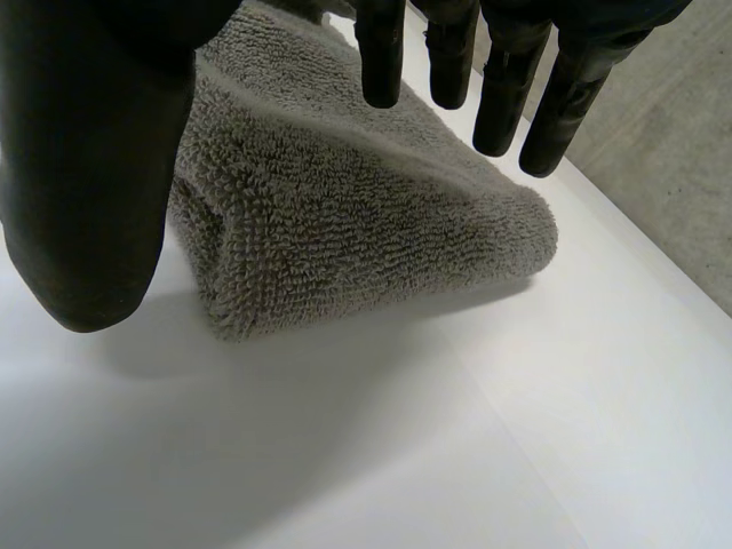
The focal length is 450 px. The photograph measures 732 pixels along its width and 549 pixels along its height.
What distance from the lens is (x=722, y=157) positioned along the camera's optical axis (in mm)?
545

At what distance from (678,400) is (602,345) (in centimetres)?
7.9

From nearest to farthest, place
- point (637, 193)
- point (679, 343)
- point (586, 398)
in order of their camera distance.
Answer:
point (586, 398) → point (679, 343) → point (637, 193)

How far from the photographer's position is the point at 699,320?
1.633ft

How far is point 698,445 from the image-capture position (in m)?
0.34

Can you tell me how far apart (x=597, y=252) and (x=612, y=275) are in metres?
0.03

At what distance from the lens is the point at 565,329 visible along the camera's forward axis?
14.30 inches

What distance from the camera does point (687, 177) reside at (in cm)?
57.1

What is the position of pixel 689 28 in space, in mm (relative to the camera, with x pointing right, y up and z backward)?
(410, 305, -561)

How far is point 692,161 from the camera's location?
0.57m

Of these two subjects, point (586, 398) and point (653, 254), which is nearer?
point (586, 398)

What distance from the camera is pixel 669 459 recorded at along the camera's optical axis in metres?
0.32

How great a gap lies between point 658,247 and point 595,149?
163 millimetres

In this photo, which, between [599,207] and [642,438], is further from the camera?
[599,207]

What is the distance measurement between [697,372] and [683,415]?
0.08 meters

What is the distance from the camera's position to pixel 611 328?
40.3 cm

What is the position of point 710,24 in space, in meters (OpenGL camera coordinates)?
(0.426, 0.301, -0.546)

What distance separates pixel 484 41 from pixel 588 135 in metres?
0.25

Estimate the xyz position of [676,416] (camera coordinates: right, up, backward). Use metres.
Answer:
(0.253, -0.118, -0.359)

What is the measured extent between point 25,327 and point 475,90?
0.62 m

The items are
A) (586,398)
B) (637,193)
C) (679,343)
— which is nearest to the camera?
(586,398)

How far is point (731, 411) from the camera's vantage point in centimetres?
39.8

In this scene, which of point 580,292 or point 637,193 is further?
point 637,193
